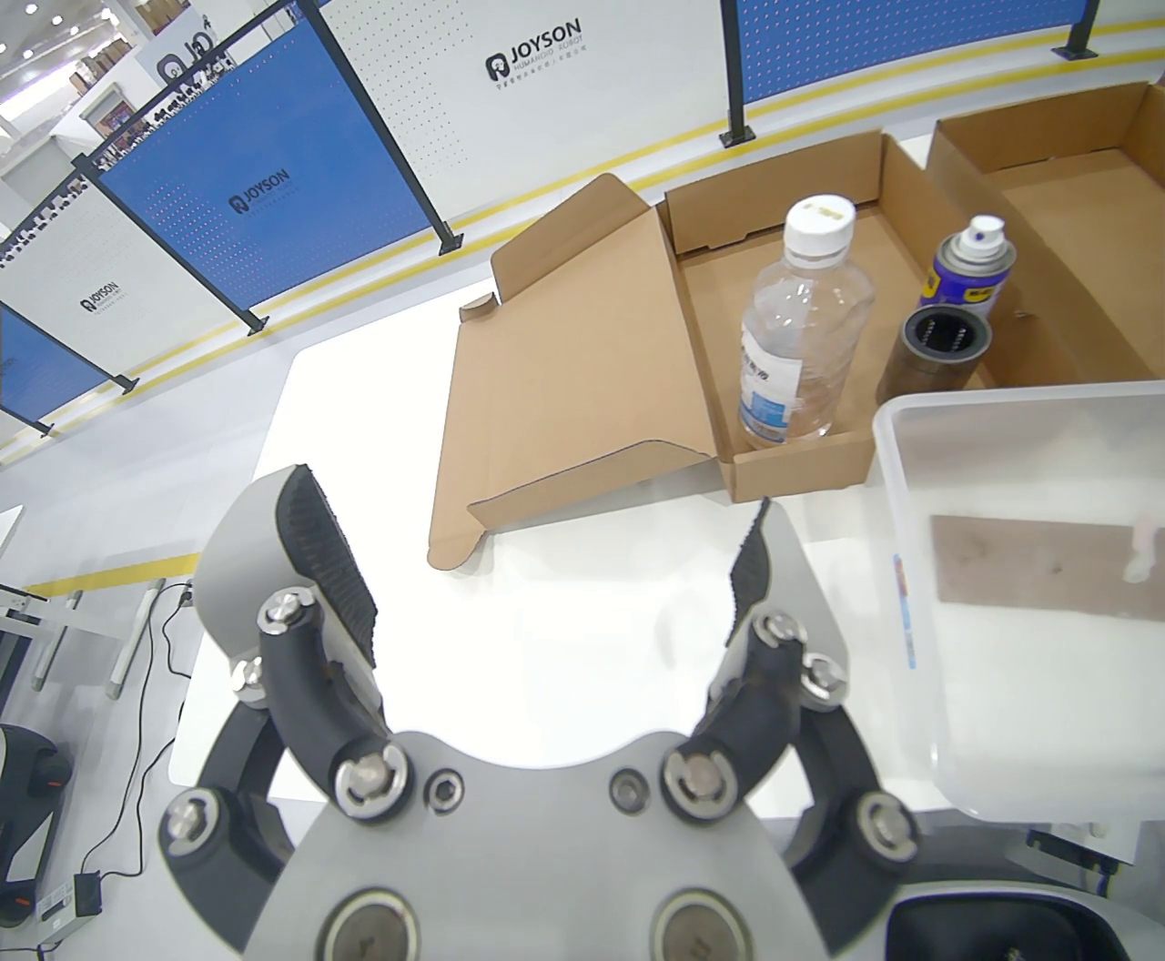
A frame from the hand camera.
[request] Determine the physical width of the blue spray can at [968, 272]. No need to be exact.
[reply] Around 4 centimetres, I'd say.
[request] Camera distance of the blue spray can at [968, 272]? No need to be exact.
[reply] Looks like 25 centimetres.
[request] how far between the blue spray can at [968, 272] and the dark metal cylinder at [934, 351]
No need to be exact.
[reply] Looks like 5 centimetres.
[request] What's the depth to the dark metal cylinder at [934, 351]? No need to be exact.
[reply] It's 26 centimetres away.
